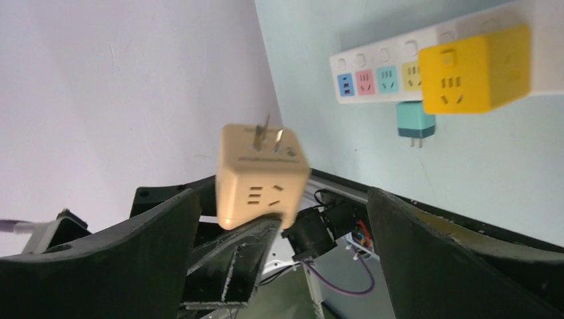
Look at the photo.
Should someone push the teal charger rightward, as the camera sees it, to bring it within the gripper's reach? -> no
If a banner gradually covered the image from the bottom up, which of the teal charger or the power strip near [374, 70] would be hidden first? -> the teal charger
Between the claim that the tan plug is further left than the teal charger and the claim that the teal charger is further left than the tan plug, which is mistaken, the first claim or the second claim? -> the second claim
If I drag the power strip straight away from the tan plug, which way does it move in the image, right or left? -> right
